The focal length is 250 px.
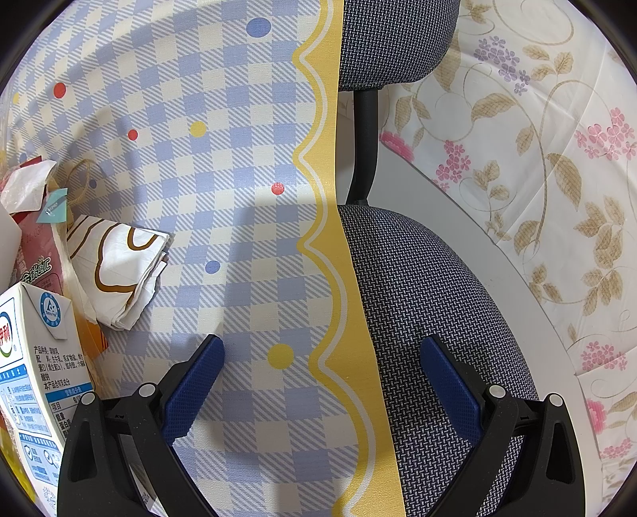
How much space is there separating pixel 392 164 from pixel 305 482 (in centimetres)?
37.0

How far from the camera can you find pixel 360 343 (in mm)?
115

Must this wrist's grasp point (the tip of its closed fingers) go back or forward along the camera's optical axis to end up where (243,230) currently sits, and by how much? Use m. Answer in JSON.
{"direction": "forward", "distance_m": 0.029}

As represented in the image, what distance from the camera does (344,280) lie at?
0.449ft

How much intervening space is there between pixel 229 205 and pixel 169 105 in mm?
92

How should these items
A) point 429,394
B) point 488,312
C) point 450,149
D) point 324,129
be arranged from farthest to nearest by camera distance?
point 450,149 > point 324,129 > point 488,312 > point 429,394

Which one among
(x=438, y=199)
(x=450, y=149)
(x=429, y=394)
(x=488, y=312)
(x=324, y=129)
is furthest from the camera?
(x=438, y=199)

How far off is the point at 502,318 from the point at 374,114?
0.176 metres

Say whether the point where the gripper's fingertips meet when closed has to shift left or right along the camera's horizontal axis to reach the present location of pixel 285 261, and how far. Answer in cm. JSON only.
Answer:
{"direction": "left", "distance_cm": 2.2}

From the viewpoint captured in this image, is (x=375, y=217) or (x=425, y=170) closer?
(x=375, y=217)

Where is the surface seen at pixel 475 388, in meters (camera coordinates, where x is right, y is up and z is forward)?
(0.055, -0.042, 0.068)

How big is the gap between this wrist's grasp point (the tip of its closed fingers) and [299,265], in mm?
44

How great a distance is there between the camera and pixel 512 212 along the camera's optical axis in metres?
0.209

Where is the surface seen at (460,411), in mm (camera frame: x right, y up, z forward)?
(51, -51, 68)

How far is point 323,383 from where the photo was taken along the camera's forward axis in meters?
0.104

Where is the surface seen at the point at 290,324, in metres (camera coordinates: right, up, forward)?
(-0.015, -0.026, 0.121)

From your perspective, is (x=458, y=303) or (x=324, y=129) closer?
(x=458, y=303)

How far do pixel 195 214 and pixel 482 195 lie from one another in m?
0.302

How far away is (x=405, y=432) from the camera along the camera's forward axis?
0.089 metres

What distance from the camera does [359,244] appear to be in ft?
0.506

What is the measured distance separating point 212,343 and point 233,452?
0.170ft

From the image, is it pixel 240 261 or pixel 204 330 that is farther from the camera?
pixel 240 261

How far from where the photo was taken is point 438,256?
5.93 inches

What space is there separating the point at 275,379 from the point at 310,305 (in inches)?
1.68

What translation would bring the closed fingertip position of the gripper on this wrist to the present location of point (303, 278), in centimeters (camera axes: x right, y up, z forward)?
(-1.1, 3.2, 0.8)

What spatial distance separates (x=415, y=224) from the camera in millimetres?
174

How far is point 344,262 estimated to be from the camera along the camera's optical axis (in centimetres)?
14.5
